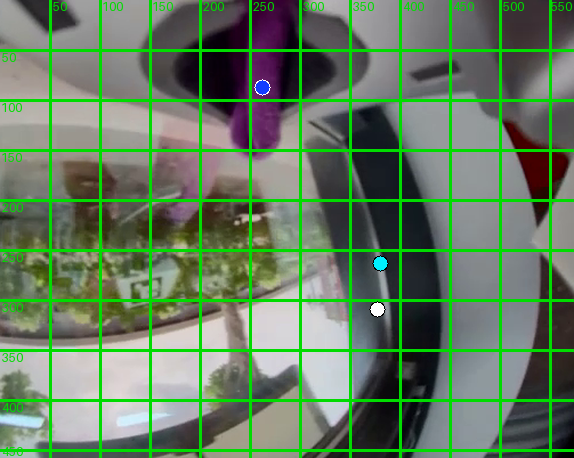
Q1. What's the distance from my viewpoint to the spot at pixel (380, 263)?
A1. 387mm.

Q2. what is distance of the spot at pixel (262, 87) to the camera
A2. 55mm.

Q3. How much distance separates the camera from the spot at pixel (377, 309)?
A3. 386mm.

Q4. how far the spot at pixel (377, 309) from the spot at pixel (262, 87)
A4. 471mm.

